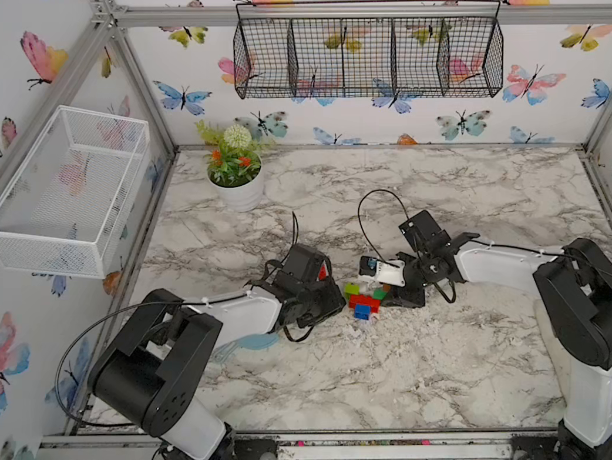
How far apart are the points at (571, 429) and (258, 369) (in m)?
0.55
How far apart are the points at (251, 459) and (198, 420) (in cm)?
23.3
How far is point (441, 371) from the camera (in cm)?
85.5
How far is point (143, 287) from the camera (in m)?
0.99
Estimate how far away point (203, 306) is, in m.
0.53
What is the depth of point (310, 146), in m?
1.27
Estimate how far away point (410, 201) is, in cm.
111.7
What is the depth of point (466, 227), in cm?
106.7
